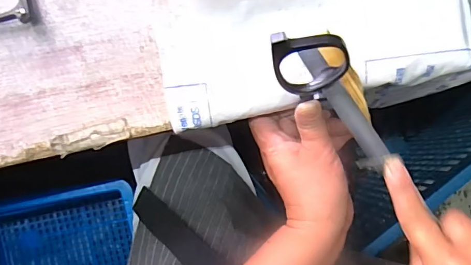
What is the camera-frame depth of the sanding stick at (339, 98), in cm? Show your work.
Opposite edges: (312, 45), (383, 170)
Real size across the view ≈ 10.3 cm
Size in pixels = √((383 − 312)² + (170 − 45)²) = 144 px
Focal length ≈ 400 px
Distance from the camera = focal length × real size / size in pixels = 400 × 10.3 / 144 = 28.6 cm
